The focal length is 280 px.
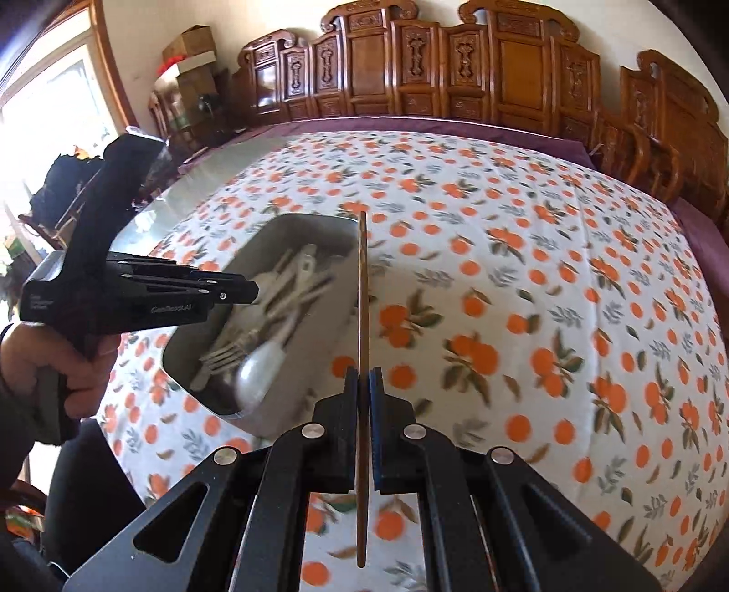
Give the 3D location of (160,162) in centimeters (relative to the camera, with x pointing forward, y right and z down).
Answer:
(126.1, -129.5, -92.7)

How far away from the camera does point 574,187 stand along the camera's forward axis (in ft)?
1.154

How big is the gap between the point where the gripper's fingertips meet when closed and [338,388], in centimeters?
9.3

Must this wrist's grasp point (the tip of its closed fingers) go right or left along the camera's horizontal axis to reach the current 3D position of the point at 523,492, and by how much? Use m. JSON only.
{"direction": "right", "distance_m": 0.040}

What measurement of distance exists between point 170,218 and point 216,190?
5.02 inches

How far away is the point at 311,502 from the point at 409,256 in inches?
9.80

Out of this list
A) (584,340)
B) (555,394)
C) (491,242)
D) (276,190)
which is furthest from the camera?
(276,190)

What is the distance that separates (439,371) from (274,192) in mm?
416

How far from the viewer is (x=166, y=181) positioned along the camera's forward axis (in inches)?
52.44

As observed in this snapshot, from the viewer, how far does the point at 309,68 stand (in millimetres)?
1082

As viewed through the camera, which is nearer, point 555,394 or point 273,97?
point 555,394

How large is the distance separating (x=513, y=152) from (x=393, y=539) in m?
0.631

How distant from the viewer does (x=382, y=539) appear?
0.453 feet

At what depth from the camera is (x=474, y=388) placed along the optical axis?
0.196m

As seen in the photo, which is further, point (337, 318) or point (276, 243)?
point (276, 243)

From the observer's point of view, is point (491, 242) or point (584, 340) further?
point (491, 242)

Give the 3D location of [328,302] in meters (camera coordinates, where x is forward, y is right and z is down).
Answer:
(0.211, -0.026, -0.004)

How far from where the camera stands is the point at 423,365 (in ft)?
0.706

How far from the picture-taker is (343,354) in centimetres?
23.4

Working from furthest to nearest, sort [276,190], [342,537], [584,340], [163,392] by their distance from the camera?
1. [276,190]
2. [163,392]
3. [584,340]
4. [342,537]

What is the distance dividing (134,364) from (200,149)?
168.8cm

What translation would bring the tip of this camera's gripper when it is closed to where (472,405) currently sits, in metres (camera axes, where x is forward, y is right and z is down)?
(0.059, 0.080, 0.036)

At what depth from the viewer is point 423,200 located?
360mm

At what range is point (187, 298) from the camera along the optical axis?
0.413 ft

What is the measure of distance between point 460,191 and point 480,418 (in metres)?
0.316

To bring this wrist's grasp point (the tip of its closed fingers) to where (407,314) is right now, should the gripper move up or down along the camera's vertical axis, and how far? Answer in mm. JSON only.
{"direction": "up", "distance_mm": 30}

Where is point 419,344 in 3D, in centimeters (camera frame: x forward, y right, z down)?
(22.8, 4.7, 3.0)
